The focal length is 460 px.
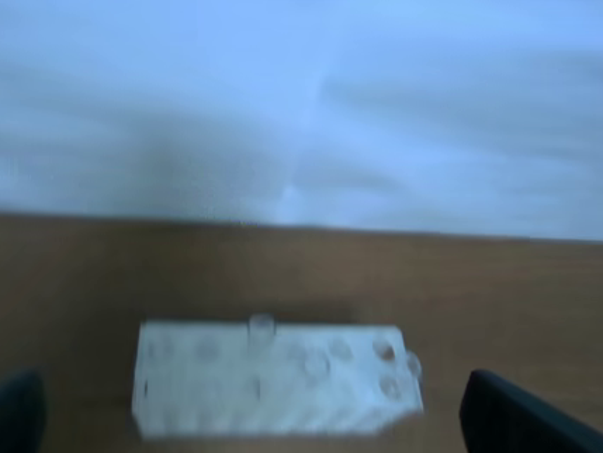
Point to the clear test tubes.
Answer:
(260, 324)

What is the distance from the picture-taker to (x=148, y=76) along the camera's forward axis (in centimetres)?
30.9

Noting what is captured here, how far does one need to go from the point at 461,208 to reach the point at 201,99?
0.28 m

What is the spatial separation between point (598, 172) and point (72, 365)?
48.8 centimetres

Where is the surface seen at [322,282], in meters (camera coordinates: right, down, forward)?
(0.019, 0.053, 0.440)

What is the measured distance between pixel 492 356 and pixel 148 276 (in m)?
0.32

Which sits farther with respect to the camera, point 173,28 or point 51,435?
point 51,435

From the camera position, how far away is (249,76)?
0.32 meters

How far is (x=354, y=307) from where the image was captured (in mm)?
432

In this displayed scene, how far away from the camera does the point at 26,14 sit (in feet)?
0.86

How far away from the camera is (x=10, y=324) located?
35.1 centimetres

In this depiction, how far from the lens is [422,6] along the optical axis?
28.9 centimetres

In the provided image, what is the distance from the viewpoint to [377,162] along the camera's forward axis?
406 millimetres

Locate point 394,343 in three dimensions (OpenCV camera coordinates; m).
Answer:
(0.062, 0.080, 0.319)

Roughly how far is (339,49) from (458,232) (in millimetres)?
279

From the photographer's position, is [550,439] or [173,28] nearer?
[550,439]

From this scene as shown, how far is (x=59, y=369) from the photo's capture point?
1.117 ft

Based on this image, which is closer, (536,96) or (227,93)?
(227,93)
